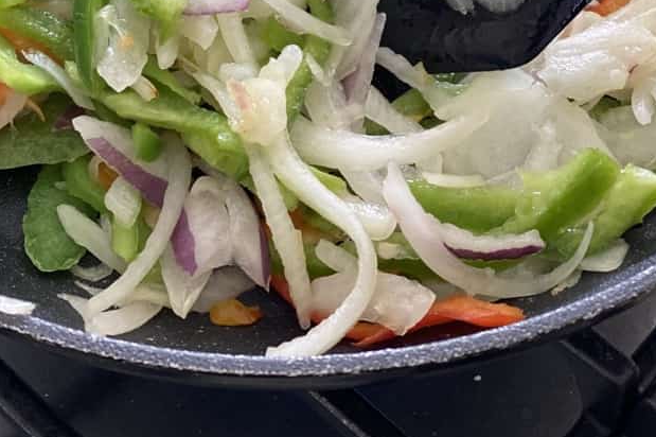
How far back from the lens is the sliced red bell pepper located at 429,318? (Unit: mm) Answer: 538 millimetres
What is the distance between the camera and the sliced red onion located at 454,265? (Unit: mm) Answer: 542 millimetres
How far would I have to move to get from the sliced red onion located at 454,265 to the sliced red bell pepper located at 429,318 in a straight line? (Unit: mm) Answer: 16 millimetres
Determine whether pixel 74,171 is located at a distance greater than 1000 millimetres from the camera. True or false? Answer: False
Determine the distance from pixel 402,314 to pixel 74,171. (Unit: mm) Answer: 106 millimetres
